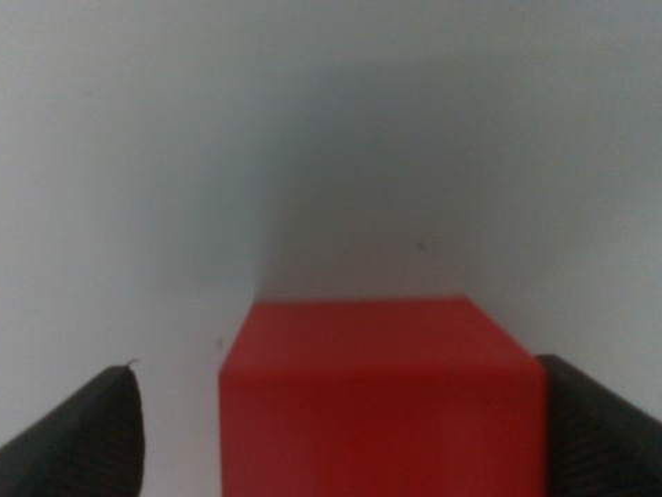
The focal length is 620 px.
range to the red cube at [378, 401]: 10 centimetres
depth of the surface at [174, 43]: 14 centimetres
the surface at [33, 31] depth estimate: 14 centimetres
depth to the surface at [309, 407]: 10 centimetres
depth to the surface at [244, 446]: 10 centimetres
